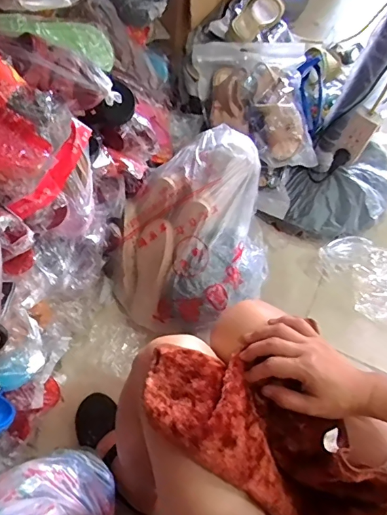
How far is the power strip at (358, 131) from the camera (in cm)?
91.6
